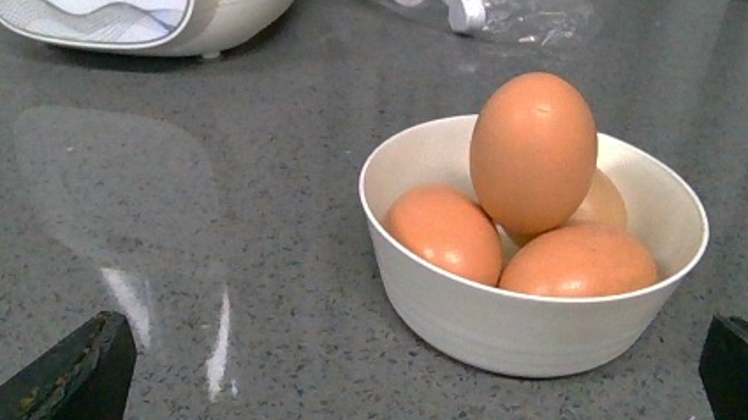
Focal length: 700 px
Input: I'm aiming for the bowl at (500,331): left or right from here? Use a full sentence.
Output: Relative to my fingers, the bowl at (500,331) is on my right.
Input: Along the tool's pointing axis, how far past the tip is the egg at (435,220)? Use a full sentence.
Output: Along the gripper's pointing direction, the egg at (435,220) lies ahead of the fingertips by 12.5 cm.
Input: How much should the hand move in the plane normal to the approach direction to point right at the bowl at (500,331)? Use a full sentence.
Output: To line the gripper up with the bowl at (500,331) in its own frame, it should move 3.8 cm right and 7.6 cm down.
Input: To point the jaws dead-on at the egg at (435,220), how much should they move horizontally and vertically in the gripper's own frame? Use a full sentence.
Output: The alignment correction needed for the egg at (435,220) in the end effector's frame is 2.1 cm right and 6.3 cm down.
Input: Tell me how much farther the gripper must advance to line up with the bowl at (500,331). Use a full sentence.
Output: Depth-wise, along the approach, the bowl at (500,331) lies in front of the fingers by 8.4 cm.
